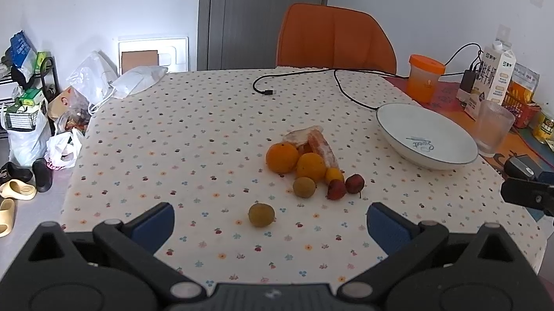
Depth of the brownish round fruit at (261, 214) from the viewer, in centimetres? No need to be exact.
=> 30 centimetres
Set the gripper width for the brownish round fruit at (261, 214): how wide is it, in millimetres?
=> 27 millimetres
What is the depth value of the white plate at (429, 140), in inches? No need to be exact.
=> 20 inches
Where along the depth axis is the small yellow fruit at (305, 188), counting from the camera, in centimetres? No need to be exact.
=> 34 centimetres
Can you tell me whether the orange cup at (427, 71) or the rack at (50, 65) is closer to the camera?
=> the orange cup
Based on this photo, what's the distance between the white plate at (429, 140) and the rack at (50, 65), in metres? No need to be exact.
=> 2.02 metres
